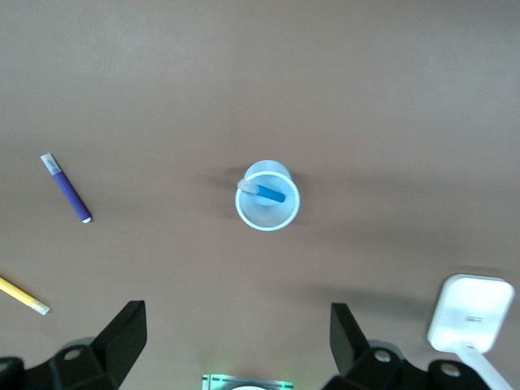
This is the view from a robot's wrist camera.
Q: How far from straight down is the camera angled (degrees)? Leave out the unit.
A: 17
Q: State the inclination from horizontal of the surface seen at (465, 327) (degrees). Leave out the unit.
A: 2
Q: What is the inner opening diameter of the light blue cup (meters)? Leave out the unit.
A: 0.08
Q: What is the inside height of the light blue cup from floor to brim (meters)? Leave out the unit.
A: 0.09
